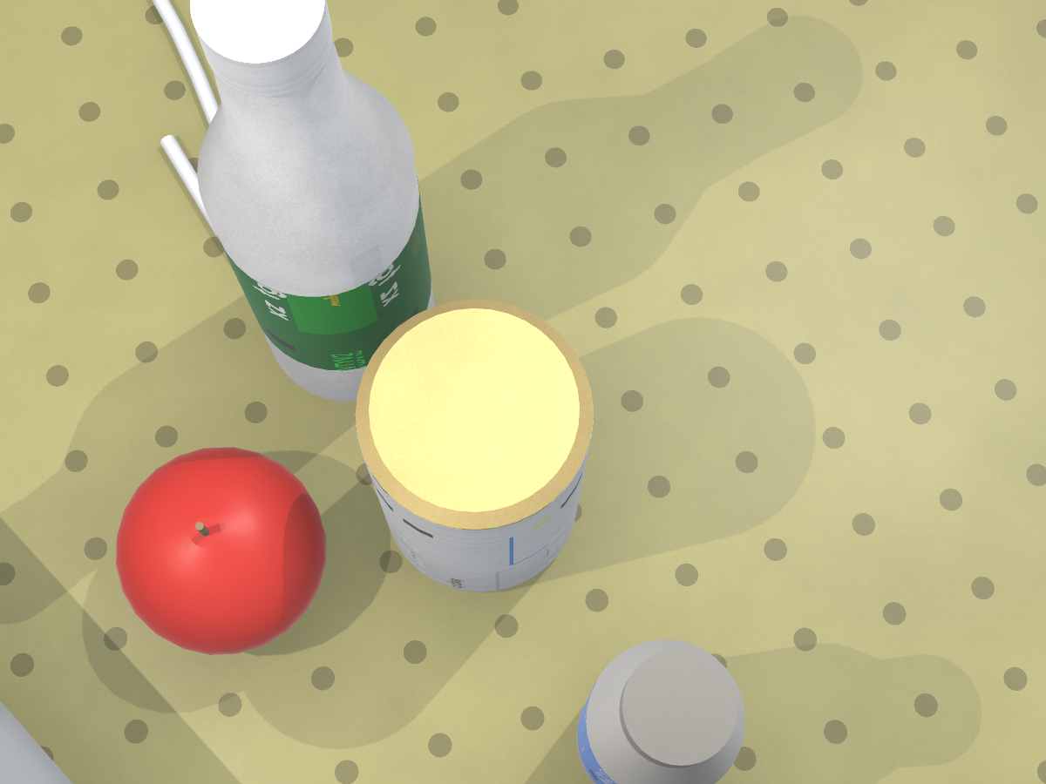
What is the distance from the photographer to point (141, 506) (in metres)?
0.52

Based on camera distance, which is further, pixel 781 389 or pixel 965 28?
pixel 965 28

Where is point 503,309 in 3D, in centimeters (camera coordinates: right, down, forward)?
(-0.5, -2.3, 47.1)

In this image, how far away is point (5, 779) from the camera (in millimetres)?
473

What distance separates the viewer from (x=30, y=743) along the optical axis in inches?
21.52

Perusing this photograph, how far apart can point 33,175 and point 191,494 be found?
16.2 centimetres

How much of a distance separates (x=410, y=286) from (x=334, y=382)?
66mm

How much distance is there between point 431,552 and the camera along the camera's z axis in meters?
0.51

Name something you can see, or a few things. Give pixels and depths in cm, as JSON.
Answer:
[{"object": "can", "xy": [476, 442], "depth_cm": 45.9}]

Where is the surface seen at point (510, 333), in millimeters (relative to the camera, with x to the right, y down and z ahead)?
(-4, -16, 468)

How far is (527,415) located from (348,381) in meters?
0.12

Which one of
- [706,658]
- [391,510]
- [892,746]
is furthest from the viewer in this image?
[892,746]

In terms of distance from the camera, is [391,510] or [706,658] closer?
[706,658]

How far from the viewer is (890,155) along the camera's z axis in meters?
0.61

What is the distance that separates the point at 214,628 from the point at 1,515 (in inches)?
4.21

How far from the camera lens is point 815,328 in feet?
1.96

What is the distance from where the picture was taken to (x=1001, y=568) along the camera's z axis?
0.57 m

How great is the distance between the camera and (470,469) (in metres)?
0.46
